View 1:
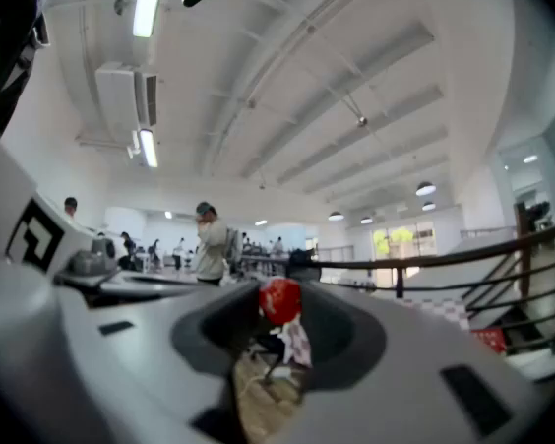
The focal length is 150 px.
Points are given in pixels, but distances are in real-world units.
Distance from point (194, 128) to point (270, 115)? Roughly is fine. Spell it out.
one hundred sixty-five centimetres
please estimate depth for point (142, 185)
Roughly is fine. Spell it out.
three hundred fifty centimetres
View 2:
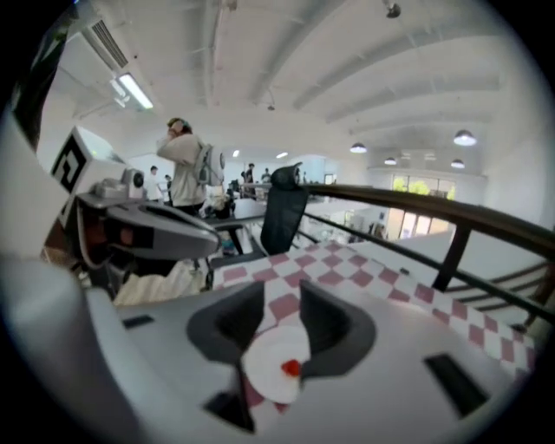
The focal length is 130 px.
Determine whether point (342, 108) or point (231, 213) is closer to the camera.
point (231, 213)
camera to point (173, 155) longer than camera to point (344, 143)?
no
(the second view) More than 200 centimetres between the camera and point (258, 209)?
no
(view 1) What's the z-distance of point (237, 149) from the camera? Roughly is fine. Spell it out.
three hundred fifty-seven centimetres
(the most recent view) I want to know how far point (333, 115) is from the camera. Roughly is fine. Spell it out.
four hundred five centimetres
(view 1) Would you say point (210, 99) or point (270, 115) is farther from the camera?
point (270, 115)
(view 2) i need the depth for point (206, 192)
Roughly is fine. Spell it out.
one hundred forty-one centimetres
